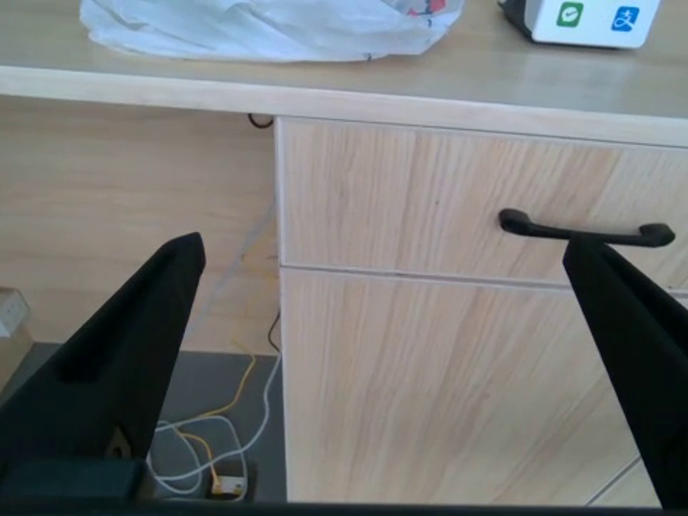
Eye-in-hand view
Give me the range from the camera to the spot at pixel <555, 55>. -> 35.5 cm
distance from camera to the spot at pixel <373, 397>? -> 50.0 cm
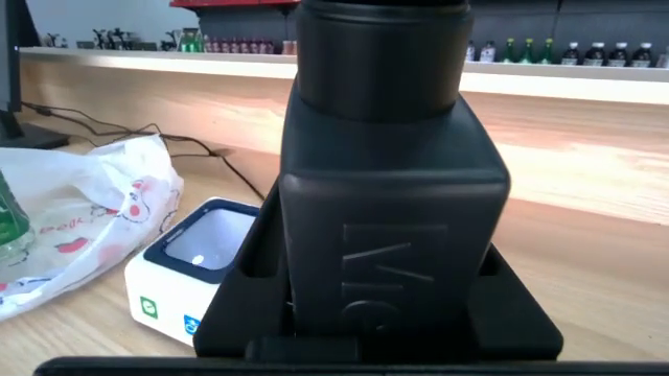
Give me the range from the camera to the spot at pixel <114, 115>. -> 81.4 cm
distance from camera to the spot at pixel <174, 308>? -> 26.2 cm
